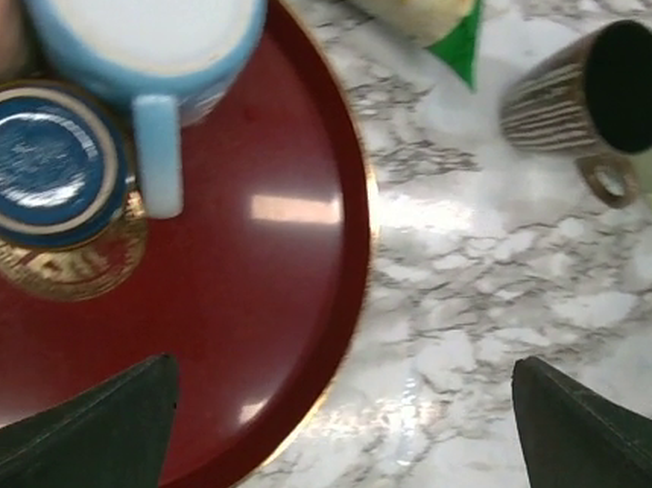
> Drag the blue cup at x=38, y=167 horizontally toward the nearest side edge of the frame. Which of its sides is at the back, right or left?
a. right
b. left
a
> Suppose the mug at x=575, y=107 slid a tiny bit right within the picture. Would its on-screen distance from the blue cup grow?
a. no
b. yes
b
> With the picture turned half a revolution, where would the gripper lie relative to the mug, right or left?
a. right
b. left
a
